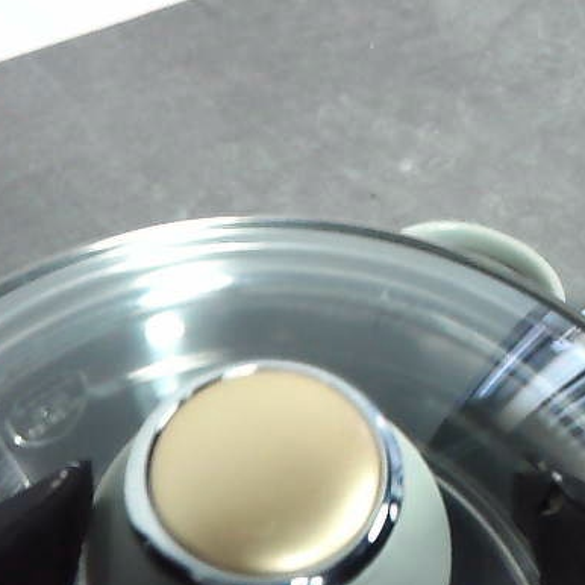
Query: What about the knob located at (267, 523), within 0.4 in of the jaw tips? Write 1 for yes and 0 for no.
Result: 0
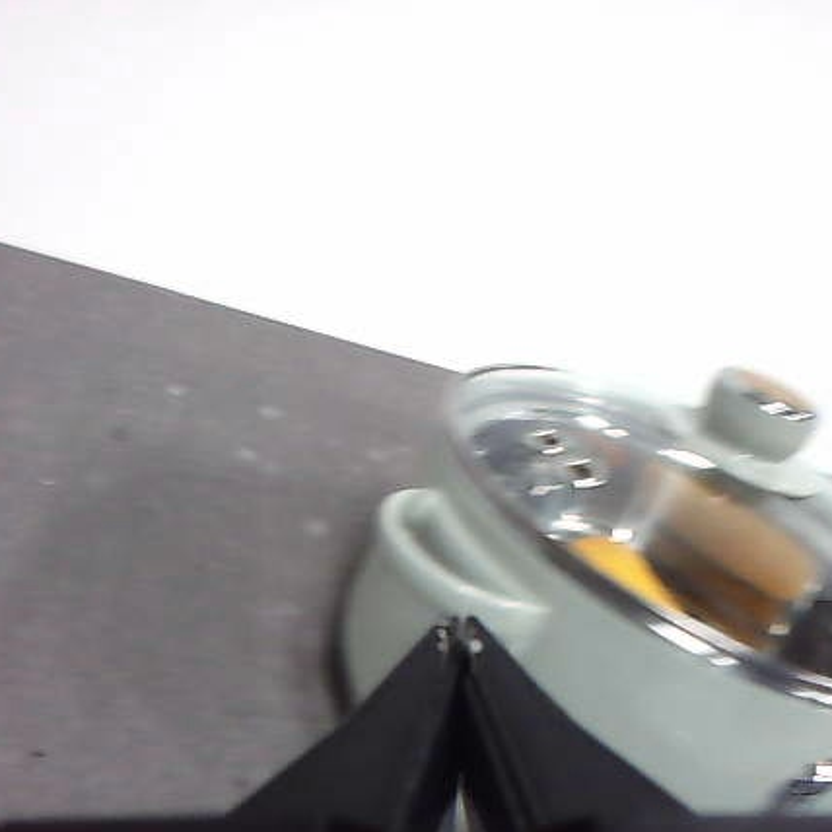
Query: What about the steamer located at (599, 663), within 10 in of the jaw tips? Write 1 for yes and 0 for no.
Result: 1
